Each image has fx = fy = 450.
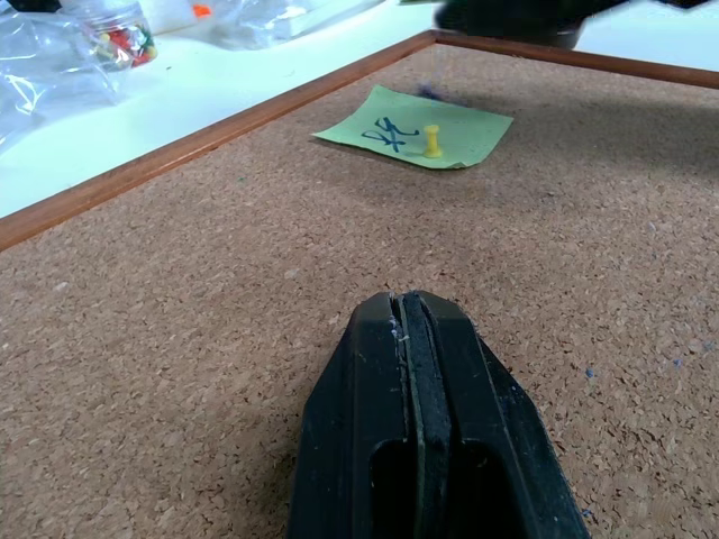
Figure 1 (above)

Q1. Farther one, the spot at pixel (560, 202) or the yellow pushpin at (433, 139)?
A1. yellow pushpin at (433, 139)

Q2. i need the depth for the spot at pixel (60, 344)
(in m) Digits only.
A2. 0.124

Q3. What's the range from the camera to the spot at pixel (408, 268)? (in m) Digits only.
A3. 0.137

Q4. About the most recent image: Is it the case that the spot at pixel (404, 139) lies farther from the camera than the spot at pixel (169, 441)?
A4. yes

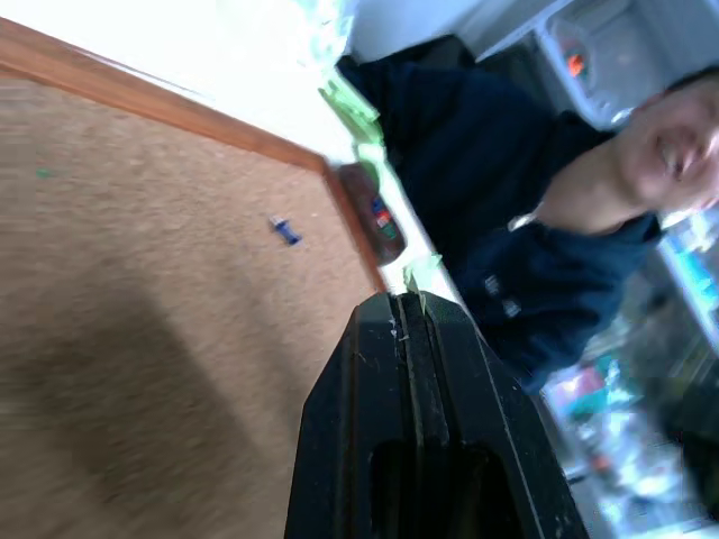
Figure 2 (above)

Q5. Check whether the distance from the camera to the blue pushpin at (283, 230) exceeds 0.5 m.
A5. no

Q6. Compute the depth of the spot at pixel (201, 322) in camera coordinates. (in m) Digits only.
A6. 0.147

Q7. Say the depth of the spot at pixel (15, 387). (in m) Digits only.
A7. 0.091

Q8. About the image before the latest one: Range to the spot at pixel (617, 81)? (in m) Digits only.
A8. 0.238

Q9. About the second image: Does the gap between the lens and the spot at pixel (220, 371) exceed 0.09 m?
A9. yes

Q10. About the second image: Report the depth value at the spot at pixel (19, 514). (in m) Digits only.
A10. 0.082

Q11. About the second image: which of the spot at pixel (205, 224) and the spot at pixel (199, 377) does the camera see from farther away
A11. spot at pixel (205, 224)

